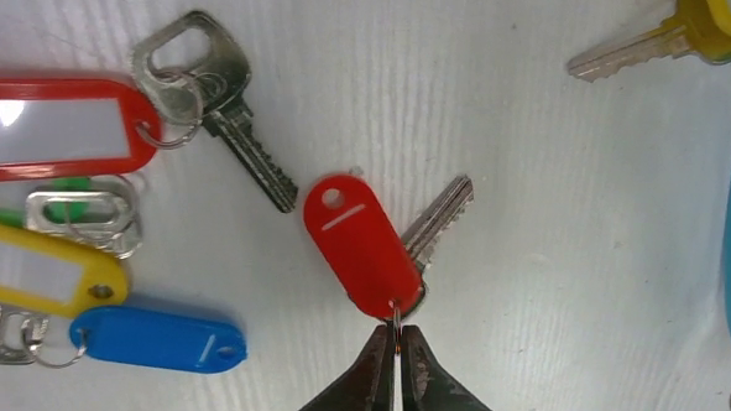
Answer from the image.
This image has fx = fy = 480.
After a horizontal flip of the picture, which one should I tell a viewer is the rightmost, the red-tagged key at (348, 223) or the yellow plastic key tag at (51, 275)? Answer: the yellow plastic key tag
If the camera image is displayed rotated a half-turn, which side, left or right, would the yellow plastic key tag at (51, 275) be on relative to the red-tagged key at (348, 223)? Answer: right
